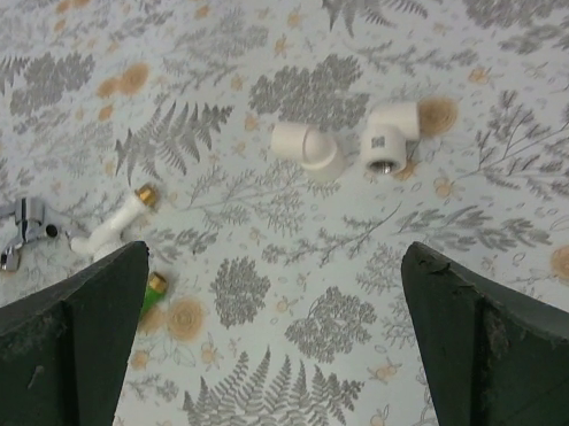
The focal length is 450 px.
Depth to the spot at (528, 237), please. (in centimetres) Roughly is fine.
33 centimetres
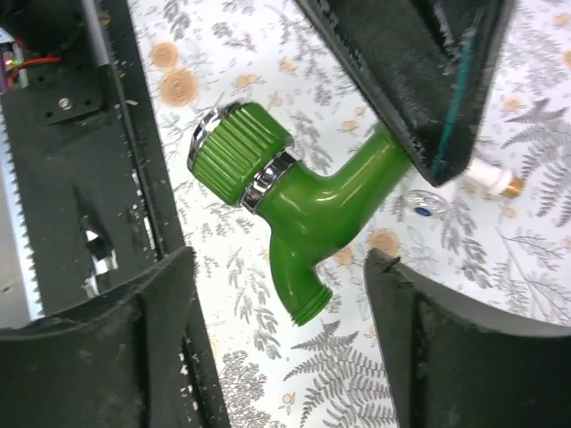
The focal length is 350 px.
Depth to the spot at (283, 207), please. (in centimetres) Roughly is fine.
13 centimetres
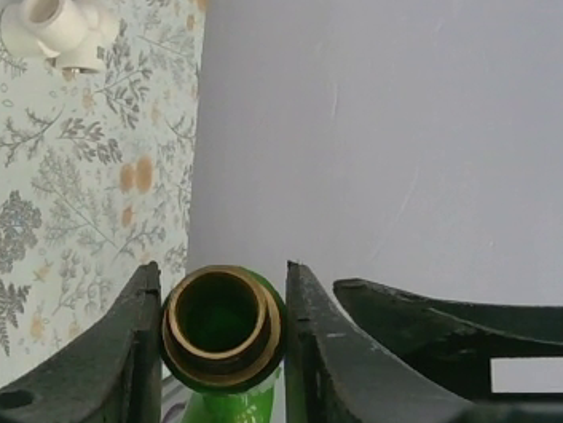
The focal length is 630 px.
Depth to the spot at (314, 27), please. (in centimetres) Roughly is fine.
81 centimetres
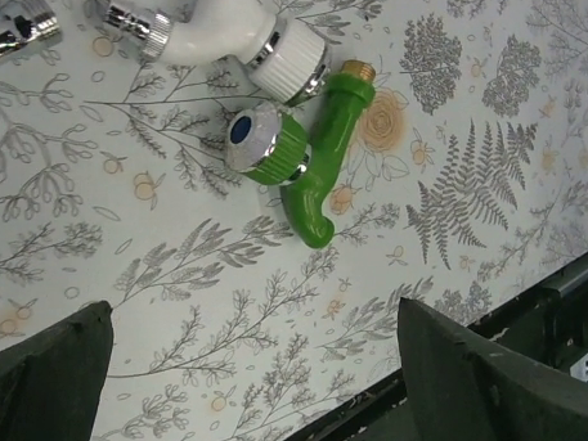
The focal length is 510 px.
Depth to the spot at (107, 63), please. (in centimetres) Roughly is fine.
23 centimetres
